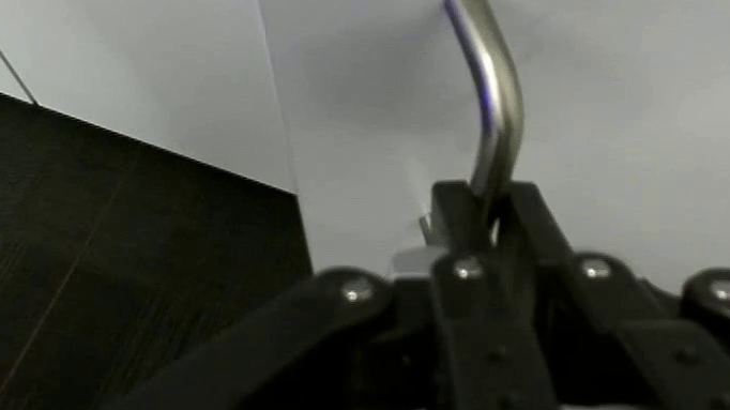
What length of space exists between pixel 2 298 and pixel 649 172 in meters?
0.99

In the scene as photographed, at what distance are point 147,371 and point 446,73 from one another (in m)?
0.91

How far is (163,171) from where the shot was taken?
1.12 meters

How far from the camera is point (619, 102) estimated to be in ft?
0.65

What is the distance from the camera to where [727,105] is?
0.682 ft

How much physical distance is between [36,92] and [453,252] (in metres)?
0.88

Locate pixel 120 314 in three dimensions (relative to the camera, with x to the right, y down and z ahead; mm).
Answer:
(-321, 142, 1033)

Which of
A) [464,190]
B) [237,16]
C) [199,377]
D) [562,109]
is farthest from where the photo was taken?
[237,16]

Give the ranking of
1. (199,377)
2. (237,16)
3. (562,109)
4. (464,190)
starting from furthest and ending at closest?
(237,16) → (562,109) → (464,190) → (199,377)

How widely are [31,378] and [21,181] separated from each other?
0.931 feet

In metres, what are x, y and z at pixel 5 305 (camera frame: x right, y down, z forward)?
(-0.474, 0.132, 1.033)

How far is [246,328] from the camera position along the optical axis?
0.11 meters

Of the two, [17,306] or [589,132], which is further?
[17,306]

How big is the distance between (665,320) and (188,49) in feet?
2.10

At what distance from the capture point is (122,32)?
2.325 feet

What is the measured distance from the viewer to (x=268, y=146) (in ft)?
2.68

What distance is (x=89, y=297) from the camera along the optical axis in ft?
3.42

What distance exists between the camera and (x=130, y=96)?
2.720ft

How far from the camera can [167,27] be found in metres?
0.68

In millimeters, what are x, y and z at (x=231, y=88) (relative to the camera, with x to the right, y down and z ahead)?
(-127, -111, 737)

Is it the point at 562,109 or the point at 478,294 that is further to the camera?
the point at 562,109

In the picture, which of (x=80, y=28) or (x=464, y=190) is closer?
(x=464, y=190)

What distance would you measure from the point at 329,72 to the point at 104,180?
1008 mm
